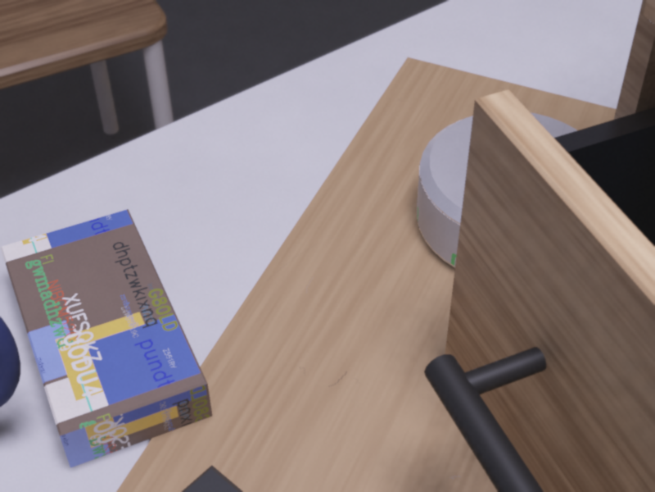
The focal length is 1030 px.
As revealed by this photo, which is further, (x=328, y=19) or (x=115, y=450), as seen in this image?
(x=328, y=19)

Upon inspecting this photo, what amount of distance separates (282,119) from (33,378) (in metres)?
0.192

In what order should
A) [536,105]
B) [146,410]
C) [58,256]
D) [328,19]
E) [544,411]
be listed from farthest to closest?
[328,19], [536,105], [58,256], [146,410], [544,411]

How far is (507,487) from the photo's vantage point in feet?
0.938

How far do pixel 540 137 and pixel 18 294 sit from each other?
0.227 meters

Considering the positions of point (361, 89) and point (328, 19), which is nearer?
point (361, 89)

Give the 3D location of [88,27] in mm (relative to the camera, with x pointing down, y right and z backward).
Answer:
(-297, -326, -1399)

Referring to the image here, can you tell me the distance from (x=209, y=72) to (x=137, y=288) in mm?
1732

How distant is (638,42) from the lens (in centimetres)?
34.2

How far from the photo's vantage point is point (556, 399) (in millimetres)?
319

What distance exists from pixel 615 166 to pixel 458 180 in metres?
0.105

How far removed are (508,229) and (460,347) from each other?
7.9cm

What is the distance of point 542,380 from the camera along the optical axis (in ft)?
1.064

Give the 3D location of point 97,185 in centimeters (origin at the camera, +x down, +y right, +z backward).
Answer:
(-2.9, -11.1, -49.6)

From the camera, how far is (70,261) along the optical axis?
1.403 ft

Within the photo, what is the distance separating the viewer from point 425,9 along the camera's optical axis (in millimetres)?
2259

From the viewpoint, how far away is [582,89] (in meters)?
0.547

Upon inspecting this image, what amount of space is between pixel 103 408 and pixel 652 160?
214 mm

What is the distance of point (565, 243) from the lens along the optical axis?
28.5cm

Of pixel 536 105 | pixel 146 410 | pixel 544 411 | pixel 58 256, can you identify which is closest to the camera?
pixel 544 411

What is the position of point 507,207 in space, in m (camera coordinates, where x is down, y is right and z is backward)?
(-0.012, 0.055, -0.312)

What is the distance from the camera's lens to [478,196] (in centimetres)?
32.9

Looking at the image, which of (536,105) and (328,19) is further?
(328,19)
